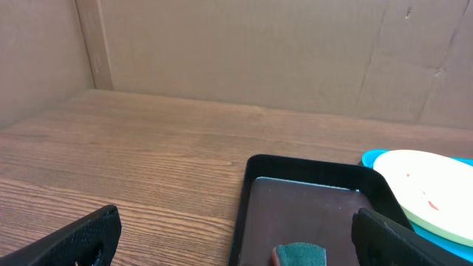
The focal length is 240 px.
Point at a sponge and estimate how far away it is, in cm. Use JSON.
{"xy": [296, 254], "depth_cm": 23.6}
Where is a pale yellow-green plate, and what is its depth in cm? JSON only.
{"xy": [429, 179], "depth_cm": 37.5}
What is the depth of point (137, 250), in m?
0.260
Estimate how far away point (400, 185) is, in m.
0.360
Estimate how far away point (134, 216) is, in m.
0.300
